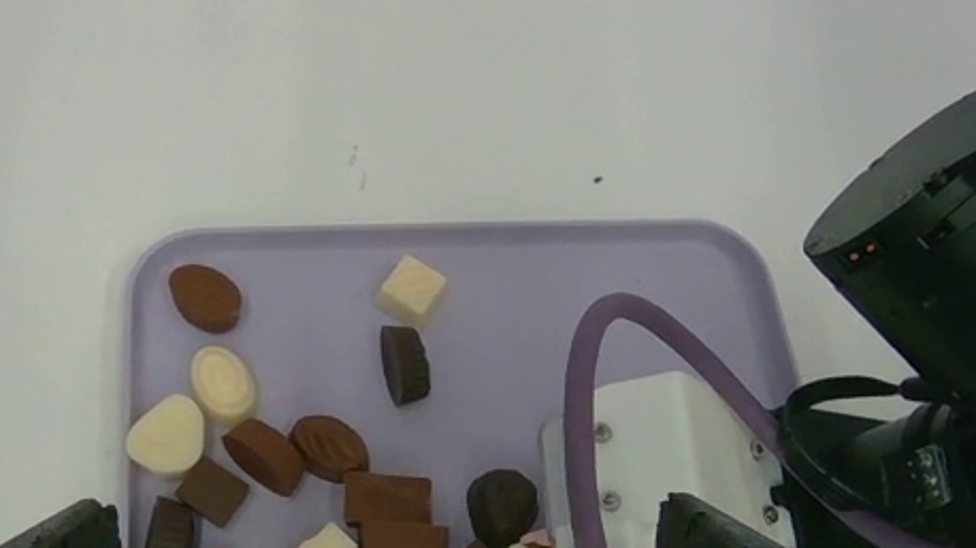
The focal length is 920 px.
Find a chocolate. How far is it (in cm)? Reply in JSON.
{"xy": [399, 342], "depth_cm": 40.5}
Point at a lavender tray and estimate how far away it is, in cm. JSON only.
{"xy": [525, 269], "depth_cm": 44.6}
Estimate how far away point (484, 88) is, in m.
0.491
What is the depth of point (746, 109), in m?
0.507
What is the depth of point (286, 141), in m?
0.463
